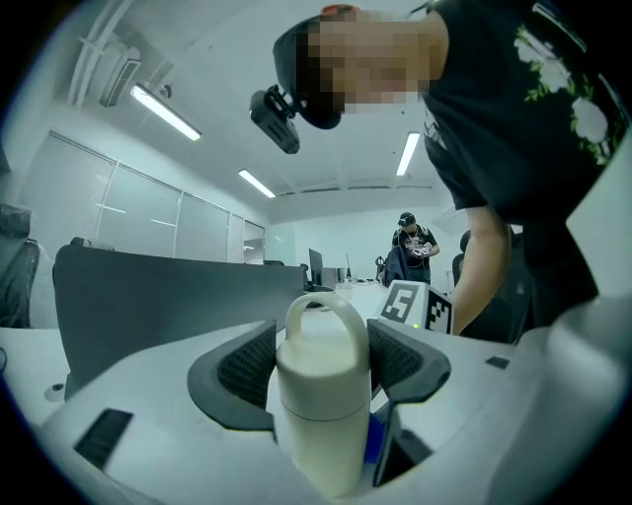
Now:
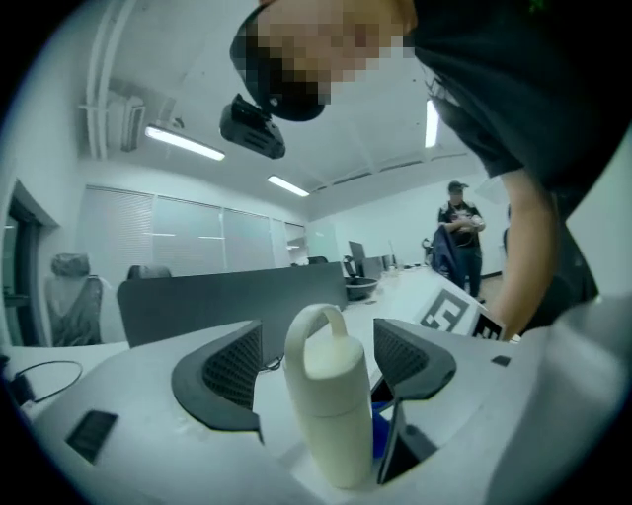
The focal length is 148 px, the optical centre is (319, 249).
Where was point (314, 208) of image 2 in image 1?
[278, 212]
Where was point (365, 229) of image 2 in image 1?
[325, 240]
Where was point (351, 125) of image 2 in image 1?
[332, 139]
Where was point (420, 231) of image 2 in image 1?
[375, 250]
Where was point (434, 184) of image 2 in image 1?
[395, 210]
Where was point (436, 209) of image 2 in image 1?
[393, 232]
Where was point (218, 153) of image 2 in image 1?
[195, 133]
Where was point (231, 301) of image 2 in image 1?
[187, 292]
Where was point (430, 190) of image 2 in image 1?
[391, 214]
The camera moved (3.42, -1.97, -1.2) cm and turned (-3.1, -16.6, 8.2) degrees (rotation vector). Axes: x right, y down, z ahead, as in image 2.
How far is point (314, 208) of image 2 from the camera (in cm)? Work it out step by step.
In image 1: (278, 212)
Lens distortion: small
Corrected for the turn = (278, 212) rotated by (3.1, 16.6, -8.2) degrees = (316, 208)
Shift in x = 316 − 314 = 2 px, too small to triangulate
Depth by eye ≈ 470.1 cm
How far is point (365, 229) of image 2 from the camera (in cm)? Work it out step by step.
In image 1: (325, 240)
Lens distortion: small
Corrected for the turn = (325, 240) rotated by (3.1, 16.6, -8.2) degrees = (368, 227)
Shift in x = 368 − 365 = 3 px, too small to triangulate
Depth by eye ≈ 390.0 cm
